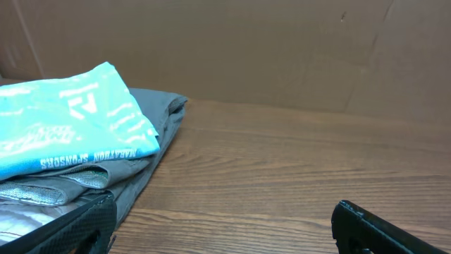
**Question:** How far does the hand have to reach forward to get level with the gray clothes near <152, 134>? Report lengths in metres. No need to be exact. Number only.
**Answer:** 0.20

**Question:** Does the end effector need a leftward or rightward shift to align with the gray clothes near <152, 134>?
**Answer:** left

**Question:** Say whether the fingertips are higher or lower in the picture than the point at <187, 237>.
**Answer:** higher

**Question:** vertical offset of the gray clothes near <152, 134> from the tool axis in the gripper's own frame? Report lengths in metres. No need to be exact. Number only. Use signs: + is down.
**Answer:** 0.07

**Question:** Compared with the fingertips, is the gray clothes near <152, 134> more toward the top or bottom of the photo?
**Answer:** top

